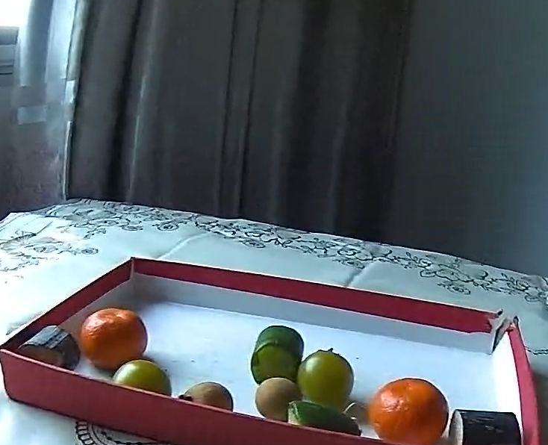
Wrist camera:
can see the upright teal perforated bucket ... 0
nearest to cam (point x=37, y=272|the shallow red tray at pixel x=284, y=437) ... the shallow red tray at pixel x=284, y=437
